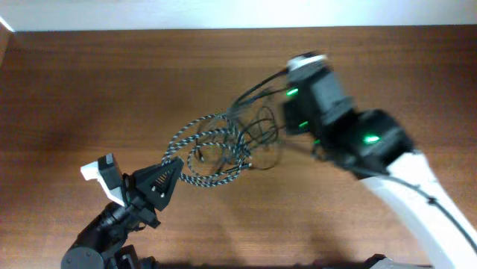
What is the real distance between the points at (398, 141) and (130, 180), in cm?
39.9
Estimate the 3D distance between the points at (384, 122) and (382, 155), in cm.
4.0
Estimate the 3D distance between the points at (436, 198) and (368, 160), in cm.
8.8
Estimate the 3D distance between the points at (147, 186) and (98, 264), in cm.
13.0
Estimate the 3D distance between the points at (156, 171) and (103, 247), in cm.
13.4
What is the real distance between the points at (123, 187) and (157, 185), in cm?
5.6
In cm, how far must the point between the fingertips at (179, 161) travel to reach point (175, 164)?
0.9
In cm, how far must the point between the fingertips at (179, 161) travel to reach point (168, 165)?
2.0
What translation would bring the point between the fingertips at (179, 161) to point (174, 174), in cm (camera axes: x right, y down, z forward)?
-0.8, 2.2, -0.3
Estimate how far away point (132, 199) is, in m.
0.512
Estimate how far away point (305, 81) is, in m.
0.442
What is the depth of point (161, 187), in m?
0.583
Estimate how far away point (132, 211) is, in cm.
51.1
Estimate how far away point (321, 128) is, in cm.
46.8
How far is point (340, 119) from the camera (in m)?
0.448
